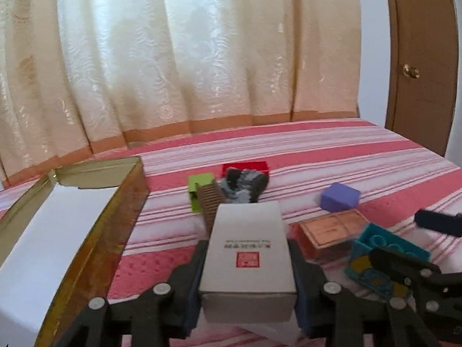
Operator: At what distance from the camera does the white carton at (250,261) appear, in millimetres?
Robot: roughly 98 millimetres
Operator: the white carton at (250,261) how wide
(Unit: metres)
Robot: roughly 0.039 metres
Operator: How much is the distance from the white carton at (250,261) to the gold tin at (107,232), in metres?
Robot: roughly 0.152 metres
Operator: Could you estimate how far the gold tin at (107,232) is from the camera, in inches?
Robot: roughly 6.9 inches
